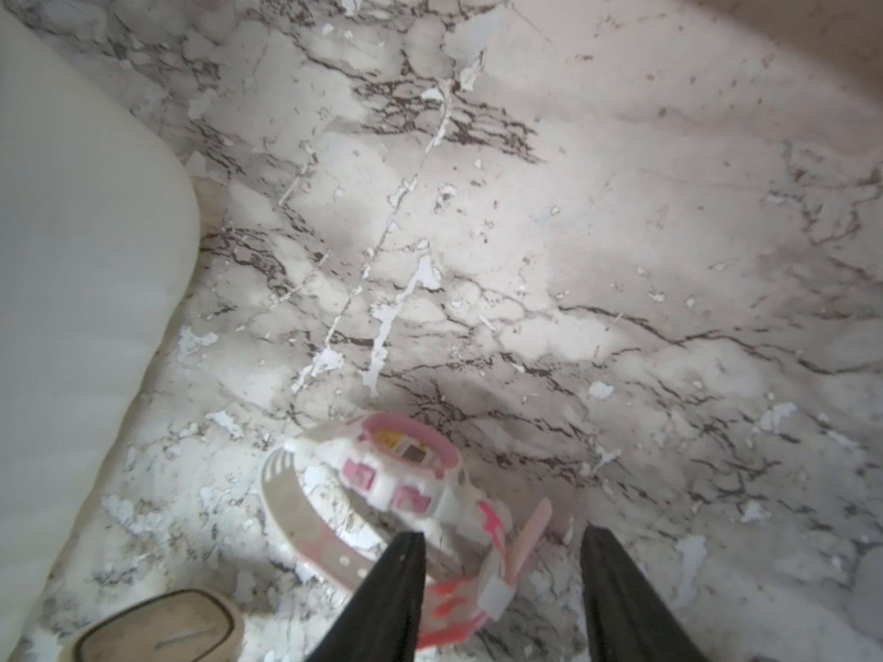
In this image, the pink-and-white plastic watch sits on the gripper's left.
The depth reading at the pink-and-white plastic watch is 85 mm.
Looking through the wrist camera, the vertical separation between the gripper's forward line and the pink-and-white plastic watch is 28 mm up.
